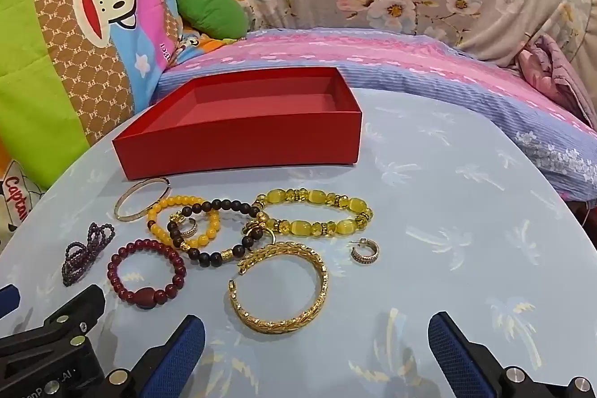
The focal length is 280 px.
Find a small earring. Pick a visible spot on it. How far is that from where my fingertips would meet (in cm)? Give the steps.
Where the fingertips would meet: at (319, 317), depth: about 12.9 cm
Small earring: at (364, 241), depth: about 17.9 cm
Ahead = object depth - fingertip depth = 17.9 - 12.9 = 5.0 cm
Right of the fingertips: about 3.0 cm
Down from the fingertips: about -3.6 cm
Straight-line distance = sqrt(ahead^2 + right^2 + down^2) = sqrt(5.0^2 + 3.0^2 + (-3.6)^2) = 6.9 cm
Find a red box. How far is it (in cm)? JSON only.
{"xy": [294, 116], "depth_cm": 20.8}
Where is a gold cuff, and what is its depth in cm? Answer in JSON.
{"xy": [159, 179], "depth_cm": 23.7}
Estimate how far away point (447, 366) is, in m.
0.09
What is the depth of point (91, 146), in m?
0.33
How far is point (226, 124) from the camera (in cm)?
20.9
